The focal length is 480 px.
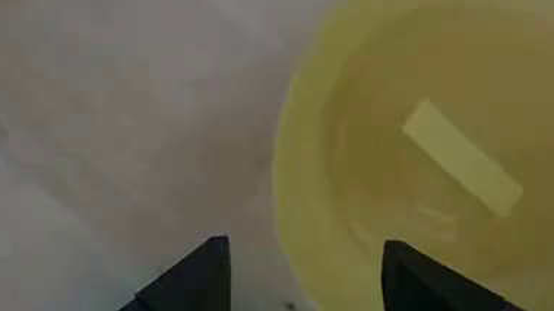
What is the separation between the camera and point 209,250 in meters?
0.10

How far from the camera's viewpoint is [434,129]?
152mm

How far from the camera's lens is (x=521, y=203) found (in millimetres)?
154

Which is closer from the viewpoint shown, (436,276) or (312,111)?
(436,276)

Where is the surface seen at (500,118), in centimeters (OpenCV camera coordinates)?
(6.9, -1.1, 15.1)

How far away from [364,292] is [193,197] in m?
0.07

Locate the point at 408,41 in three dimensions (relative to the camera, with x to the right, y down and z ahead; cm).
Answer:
(4.0, -3.5, 15.0)

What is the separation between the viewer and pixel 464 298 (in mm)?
74

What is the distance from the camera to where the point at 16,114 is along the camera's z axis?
0.529ft

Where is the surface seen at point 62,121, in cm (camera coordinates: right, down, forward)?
(-7.4, -1.2, 16.1)

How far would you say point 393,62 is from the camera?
15.0 centimetres

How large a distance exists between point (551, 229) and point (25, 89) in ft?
0.59

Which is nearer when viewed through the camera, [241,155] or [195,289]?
[195,289]

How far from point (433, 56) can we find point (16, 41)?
136 mm

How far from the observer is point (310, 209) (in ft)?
0.52

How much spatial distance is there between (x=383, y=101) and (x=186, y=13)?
0.07 metres

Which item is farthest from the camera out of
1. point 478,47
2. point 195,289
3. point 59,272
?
point 59,272

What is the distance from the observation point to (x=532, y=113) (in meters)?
0.15

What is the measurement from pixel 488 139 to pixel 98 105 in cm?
12.8

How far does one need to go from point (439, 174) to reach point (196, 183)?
8.0 cm

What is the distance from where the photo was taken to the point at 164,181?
0.16 meters

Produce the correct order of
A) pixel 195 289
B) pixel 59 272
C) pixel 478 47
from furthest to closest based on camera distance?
pixel 59 272
pixel 478 47
pixel 195 289
